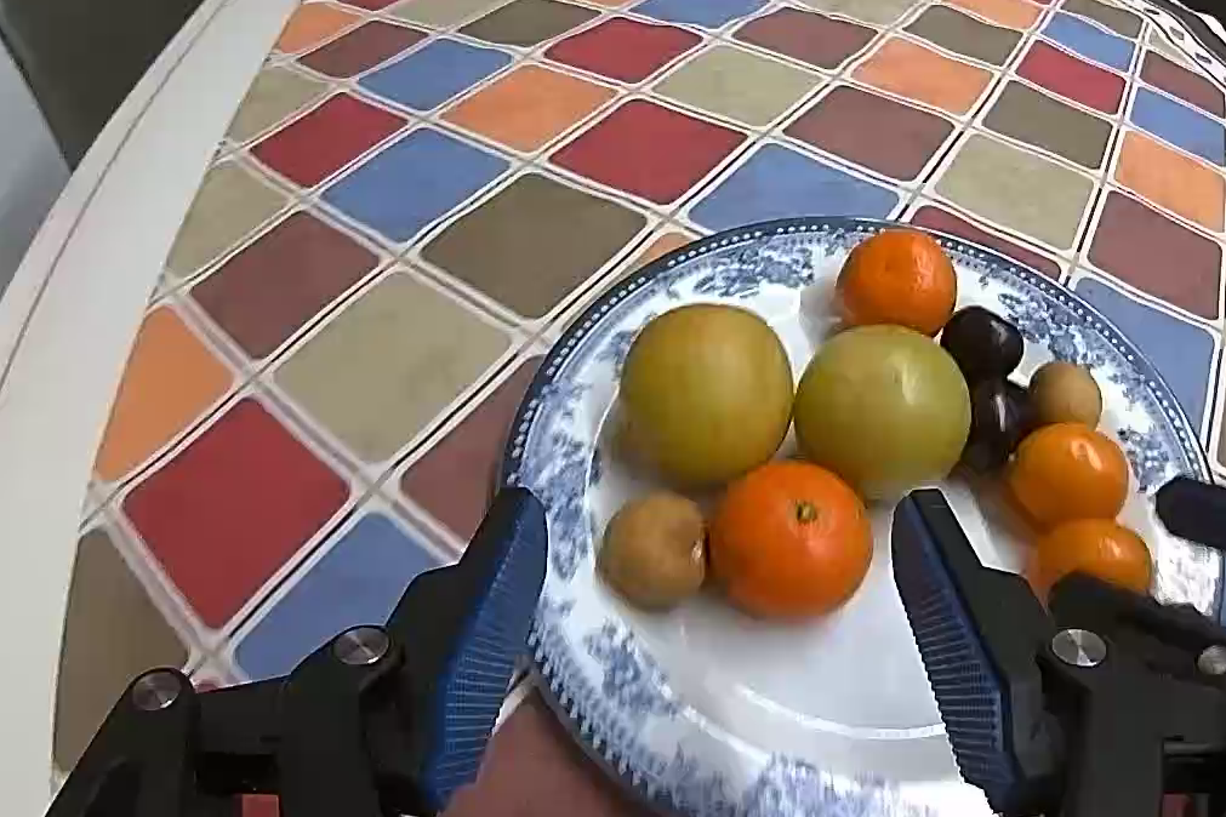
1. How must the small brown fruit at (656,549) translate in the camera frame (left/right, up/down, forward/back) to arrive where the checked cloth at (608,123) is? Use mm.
left 37 mm, up 146 mm, forward 168 mm
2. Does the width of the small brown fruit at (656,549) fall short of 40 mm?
yes
